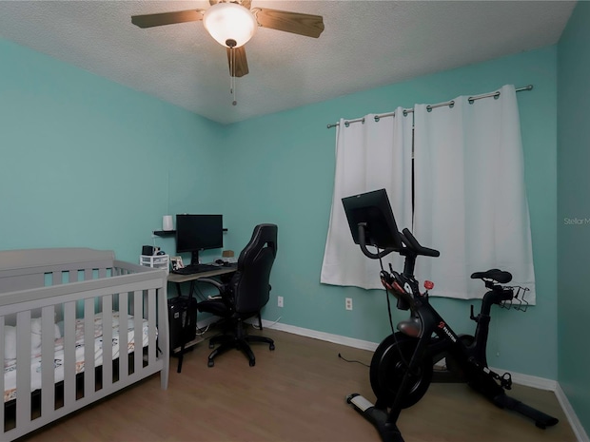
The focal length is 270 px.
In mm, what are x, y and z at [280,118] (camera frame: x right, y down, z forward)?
(-164, -1143, 3016)

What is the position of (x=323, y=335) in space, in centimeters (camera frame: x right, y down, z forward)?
(28, 114, 271)

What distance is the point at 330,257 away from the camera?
2600 millimetres

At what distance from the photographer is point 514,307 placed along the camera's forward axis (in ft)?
6.41

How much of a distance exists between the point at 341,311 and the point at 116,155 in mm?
2503

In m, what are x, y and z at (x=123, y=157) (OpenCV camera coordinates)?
(-1.55, -0.57, 2.44)

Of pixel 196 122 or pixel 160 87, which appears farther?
pixel 196 122

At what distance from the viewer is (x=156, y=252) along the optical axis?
8.31 feet

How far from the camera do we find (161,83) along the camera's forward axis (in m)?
2.40

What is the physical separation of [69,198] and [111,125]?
0.71 m

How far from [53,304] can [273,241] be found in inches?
57.1

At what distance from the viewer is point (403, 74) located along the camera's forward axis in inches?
89.3

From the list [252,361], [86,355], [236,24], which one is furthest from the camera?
[252,361]

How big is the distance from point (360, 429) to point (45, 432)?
1.73 metres

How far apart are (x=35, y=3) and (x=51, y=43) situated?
1.26ft

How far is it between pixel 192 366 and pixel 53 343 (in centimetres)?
103

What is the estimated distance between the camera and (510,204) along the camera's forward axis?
1.91 metres

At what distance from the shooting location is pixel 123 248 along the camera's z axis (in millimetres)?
2448

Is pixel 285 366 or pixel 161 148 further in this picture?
pixel 161 148

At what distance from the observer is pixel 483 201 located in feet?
6.61

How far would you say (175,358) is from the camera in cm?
233

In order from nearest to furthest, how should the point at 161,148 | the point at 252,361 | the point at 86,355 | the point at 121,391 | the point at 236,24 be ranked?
the point at 236,24 → the point at 86,355 → the point at 121,391 → the point at 252,361 → the point at 161,148
